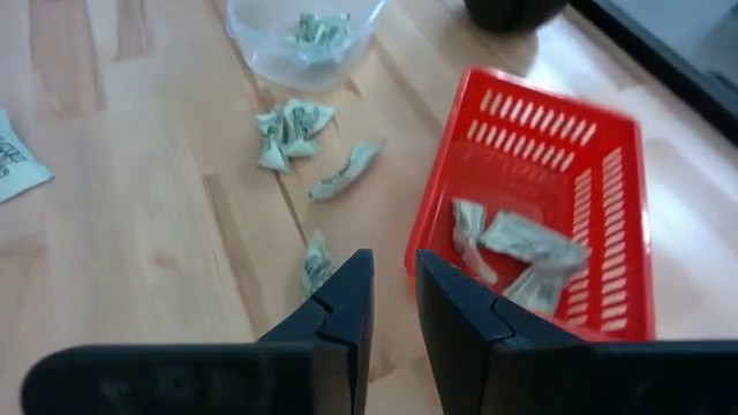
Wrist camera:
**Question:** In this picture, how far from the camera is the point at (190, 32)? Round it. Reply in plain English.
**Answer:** The distance from the camera to the point at (190, 32) is 0.31 m.

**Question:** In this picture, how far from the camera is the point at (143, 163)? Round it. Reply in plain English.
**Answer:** The distance from the camera to the point at (143, 163) is 0.24 m.

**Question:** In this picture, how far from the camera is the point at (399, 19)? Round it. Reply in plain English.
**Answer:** The distance from the camera to the point at (399, 19) is 0.35 m.

